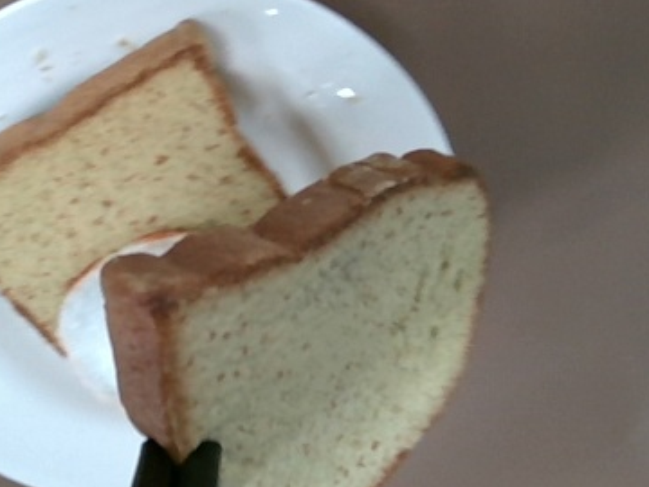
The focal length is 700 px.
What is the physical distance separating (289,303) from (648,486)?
13.76 inches

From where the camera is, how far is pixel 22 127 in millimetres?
223

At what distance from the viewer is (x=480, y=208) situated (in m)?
0.220

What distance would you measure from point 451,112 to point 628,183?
0.306 feet

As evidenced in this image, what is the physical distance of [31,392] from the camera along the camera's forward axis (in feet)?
0.914

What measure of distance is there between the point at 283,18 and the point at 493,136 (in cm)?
11.5

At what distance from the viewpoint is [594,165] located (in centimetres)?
31.7

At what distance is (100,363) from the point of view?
0.276m

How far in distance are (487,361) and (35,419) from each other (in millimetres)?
213

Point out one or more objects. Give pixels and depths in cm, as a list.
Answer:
- egg slice [87,327]: 26.4 cm

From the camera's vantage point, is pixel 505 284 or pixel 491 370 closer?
pixel 505 284

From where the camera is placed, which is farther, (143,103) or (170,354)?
(143,103)

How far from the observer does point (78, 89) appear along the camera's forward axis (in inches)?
8.76

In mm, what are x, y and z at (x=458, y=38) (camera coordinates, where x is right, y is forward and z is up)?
(51, 276, 79)

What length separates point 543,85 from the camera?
0.965 ft

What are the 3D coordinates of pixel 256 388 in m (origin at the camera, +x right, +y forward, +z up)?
(-0.016, 0.160, -0.033)

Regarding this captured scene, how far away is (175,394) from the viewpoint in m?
0.140

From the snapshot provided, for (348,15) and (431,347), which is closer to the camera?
(431,347)
